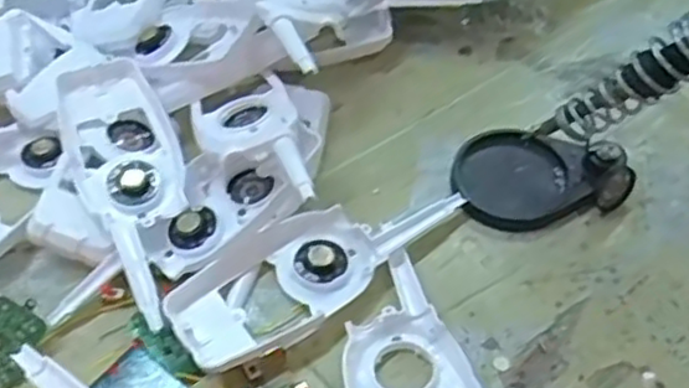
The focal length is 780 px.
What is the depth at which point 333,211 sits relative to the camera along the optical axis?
0.423m

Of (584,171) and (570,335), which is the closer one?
(570,335)

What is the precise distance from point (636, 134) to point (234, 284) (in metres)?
0.253

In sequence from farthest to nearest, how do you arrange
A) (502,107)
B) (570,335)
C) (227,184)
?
(502,107) → (227,184) → (570,335)

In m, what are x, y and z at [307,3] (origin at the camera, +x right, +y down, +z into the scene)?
(-0.021, -0.108, 0.438)

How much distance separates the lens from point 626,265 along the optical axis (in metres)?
0.416

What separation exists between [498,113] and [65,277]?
0.895 feet

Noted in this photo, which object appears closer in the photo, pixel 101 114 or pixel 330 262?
pixel 330 262

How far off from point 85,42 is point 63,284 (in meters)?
0.161

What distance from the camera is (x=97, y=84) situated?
18.26 inches

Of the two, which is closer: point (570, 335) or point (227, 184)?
point (570, 335)

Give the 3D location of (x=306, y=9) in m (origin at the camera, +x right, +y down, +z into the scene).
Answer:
(-0.022, -0.104, 0.437)

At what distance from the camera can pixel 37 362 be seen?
0.279 m

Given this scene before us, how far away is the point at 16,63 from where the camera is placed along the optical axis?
0.473m

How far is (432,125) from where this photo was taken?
1.583 ft

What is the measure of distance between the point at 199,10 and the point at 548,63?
232 mm

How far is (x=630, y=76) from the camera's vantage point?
0.381 metres

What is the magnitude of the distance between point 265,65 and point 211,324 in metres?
0.161

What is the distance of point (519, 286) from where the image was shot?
1.354ft

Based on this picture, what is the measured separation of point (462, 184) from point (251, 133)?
0.123m

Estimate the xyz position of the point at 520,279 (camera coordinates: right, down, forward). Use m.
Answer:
(0.093, 0.045, 0.415)

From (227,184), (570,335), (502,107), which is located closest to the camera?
(570,335)

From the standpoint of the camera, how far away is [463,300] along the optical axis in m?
0.406
